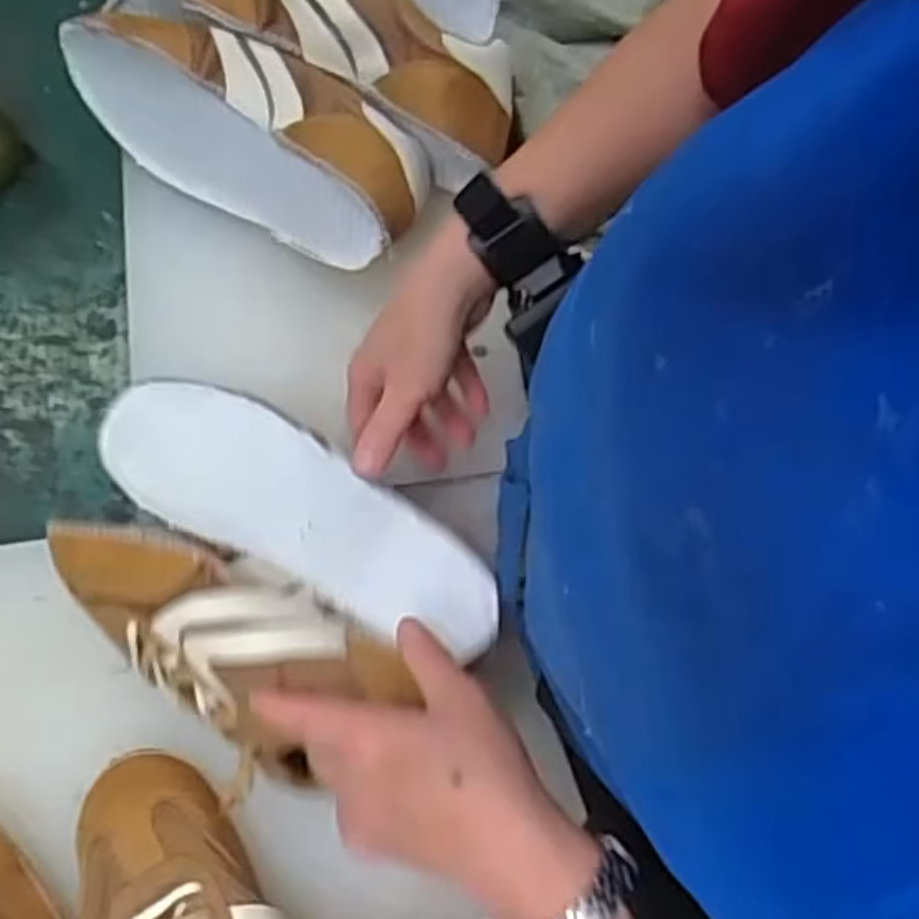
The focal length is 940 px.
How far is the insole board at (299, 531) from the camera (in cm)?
50.1
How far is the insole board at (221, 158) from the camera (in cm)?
57.6
